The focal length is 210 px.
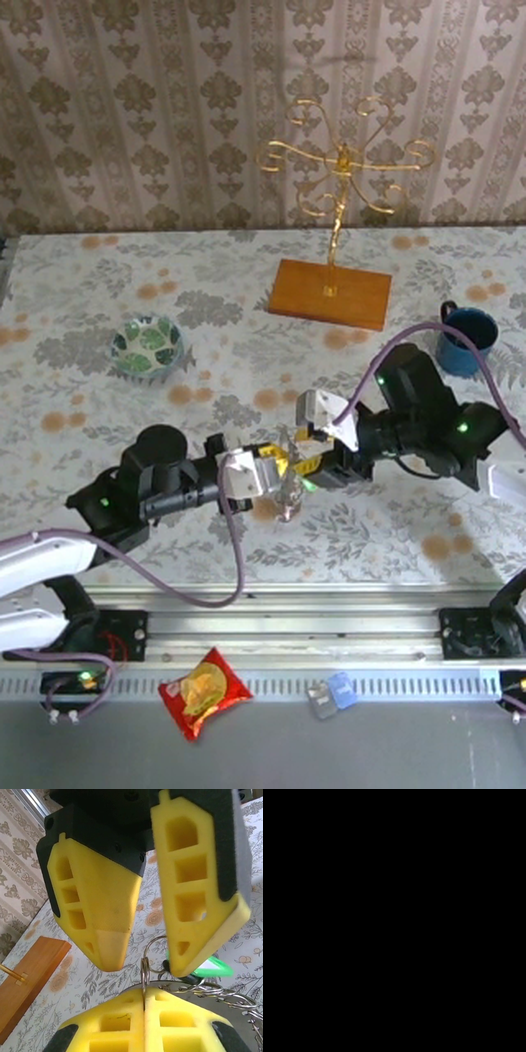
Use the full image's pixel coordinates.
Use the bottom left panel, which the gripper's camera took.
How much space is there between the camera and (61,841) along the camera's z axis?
0.318 feet

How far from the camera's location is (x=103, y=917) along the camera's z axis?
4.11 inches

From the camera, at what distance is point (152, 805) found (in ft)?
0.23

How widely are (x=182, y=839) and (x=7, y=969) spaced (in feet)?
1.51

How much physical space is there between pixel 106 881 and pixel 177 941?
2.04 inches

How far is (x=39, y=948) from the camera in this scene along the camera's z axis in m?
0.50

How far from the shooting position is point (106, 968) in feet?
0.34

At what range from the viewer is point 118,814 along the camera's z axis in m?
0.11

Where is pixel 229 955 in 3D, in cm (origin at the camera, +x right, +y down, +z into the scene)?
(12.8, 4.5, 27.1)

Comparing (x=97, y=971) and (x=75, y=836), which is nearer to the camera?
(x=75, y=836)

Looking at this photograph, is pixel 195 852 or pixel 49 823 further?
pixel 49 823

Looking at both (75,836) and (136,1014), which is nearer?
(136,1014)

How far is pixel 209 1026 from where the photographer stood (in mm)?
60

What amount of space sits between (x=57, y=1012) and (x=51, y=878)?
324mm

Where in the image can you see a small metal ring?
(144, 961)

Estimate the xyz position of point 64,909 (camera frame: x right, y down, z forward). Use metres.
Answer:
(-0.032, -0.005, 0.104)

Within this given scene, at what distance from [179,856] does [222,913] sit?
0.075 ft

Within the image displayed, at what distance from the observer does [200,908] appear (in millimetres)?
84
